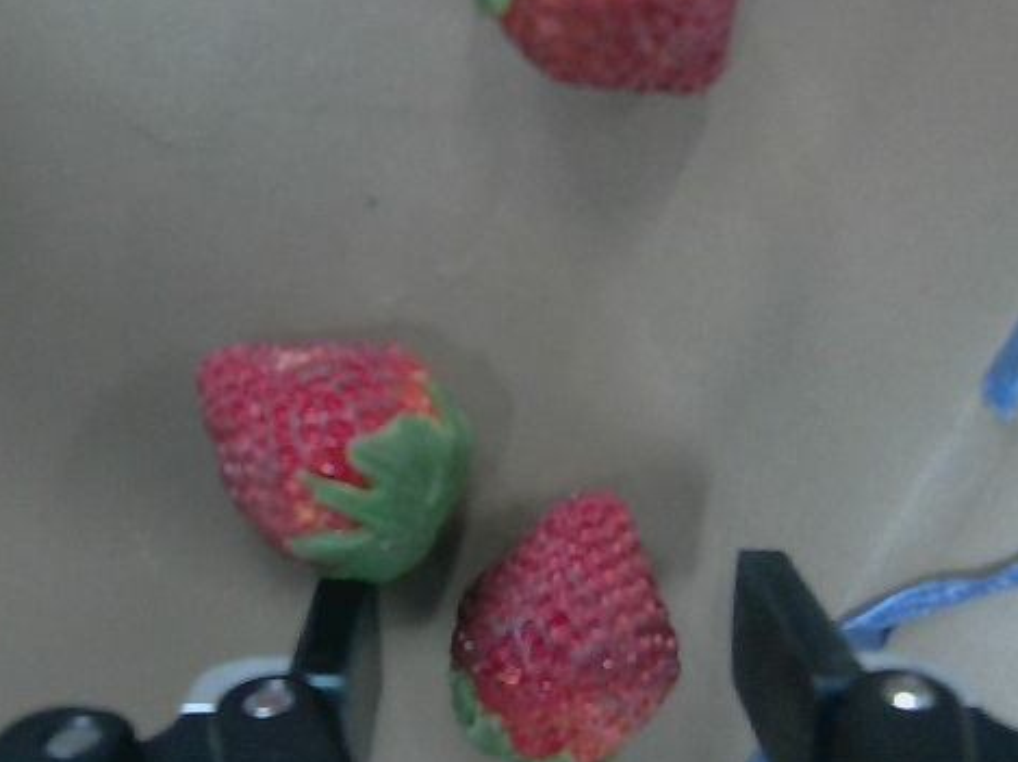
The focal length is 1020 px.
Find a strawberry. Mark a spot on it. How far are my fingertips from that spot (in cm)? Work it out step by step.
Where the fingertips would meet: pixel (557, 615), depth ≈ 15.9 cm
Strawberry: pixel (344, 450), depth ≈ 12.3 cm
Ahead = object depth - fingertip depth = 12.3 - 15.9 = -3.6 cm
Right of the fingertips ≈ -2.8 cm
Down from the fingertips ≈ -2.9 cm
Total distance = √(ahead² + right² + down²) = √((-3.6)² + (-2.8)² + (-2.9)²) = 5.4 cm
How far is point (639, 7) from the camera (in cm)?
10.7
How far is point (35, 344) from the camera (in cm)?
14.4
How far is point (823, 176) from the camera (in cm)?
14.0
